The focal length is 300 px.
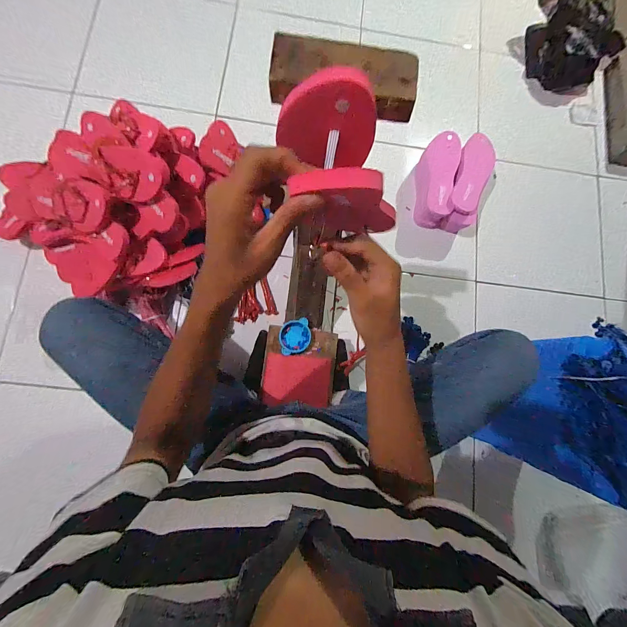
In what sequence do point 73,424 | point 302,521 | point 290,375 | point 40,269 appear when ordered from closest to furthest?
1. point 302,521
2. point 73,424
3. point 290,375
4. point 40,269

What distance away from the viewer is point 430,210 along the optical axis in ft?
2.622

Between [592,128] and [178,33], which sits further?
[178,33]

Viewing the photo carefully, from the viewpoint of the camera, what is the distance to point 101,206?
22.31 inches

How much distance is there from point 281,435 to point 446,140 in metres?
0.838

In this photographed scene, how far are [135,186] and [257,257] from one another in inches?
18.70

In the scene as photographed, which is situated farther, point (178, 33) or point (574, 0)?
point (178, 33)

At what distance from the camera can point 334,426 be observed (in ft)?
1.603

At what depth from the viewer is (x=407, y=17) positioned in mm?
1086

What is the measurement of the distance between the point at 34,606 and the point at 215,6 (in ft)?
5.374

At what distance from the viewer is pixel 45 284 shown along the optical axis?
2.618 feet

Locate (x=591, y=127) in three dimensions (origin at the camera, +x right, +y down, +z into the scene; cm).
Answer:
(85.4, -57.2, 90.8)

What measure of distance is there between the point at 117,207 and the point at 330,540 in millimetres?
653

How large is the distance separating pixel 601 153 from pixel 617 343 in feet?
2.480

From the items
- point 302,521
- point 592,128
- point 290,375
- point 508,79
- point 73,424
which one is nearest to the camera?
point 302,521

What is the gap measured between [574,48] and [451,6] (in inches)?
17.49

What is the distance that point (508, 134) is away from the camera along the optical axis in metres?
1.078

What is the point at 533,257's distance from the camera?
1.105m

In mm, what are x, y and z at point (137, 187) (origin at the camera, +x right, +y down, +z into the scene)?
(-336, -240, 564)

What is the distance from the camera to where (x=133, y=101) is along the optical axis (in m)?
1.045

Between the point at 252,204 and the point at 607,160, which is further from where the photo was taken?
the point at 607,160

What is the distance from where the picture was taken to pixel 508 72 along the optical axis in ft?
3.275

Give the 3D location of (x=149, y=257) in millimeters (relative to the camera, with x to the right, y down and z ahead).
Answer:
(-350, -121, 632)
